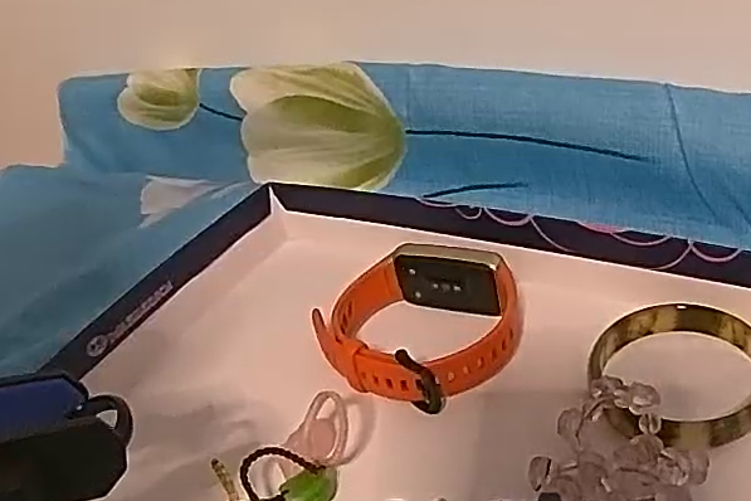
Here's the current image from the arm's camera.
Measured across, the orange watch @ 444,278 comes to 2.7 in.
